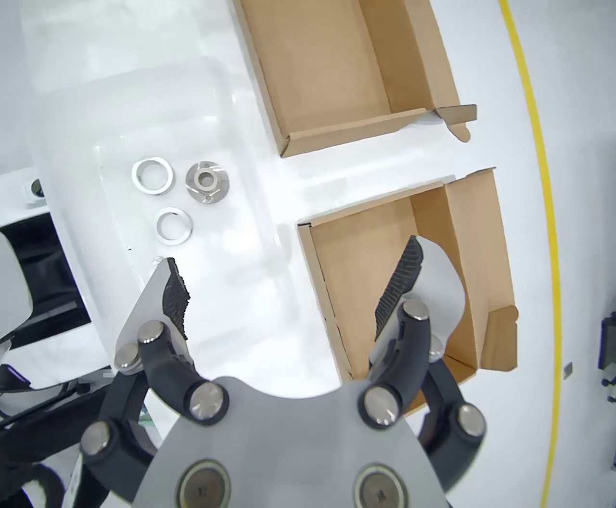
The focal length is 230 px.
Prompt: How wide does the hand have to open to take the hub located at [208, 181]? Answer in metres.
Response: 0.058 metres.

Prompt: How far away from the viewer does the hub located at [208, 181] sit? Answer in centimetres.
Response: 30.2 centimetres.

